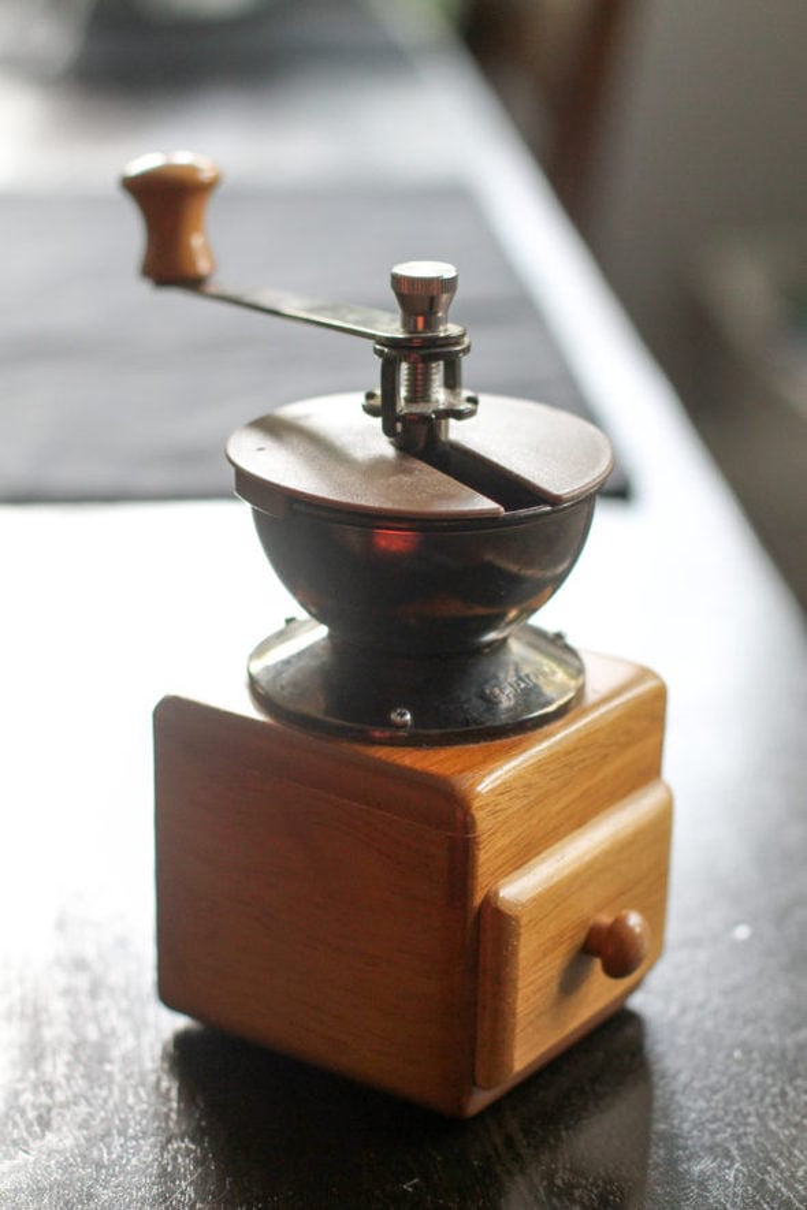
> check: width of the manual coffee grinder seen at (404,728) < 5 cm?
No
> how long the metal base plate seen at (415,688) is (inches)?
2.9 in
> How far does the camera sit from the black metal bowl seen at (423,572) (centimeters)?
57.1 cm
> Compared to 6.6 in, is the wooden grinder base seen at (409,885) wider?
No
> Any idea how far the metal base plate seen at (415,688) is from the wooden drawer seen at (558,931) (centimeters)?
6.3 cm
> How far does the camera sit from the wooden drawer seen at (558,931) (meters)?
0.600 m
